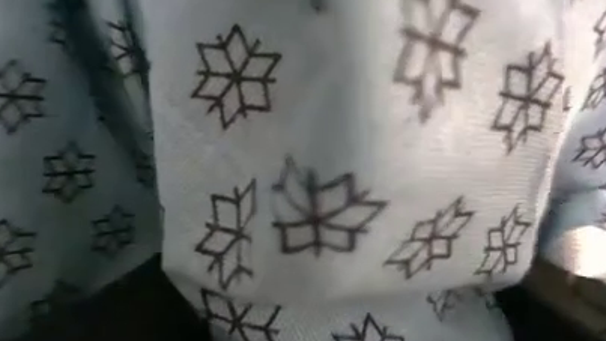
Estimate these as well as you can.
### Is the point at (x=106, y=305) out past 0.05 m from the camera?
yes

### Distance of the point at (x=181, y=328) from the lens in metres? Tell me briefly.
About 0.076 m.

### From the camera, how far is the point at (x=103, y=311) in metres? Tell me briefly.
The point at (x=103, y=311) sits about 0.065 m away.

### The point at (x=423, y=202) is how far from the camera in metres? Tell me briefly.
Its depth is about 0.061 m.

### Estimate the distance between the camera and the point at (x=193, y=165). (Unit: metres) Tell me briefly.
It's 0.063 m away.

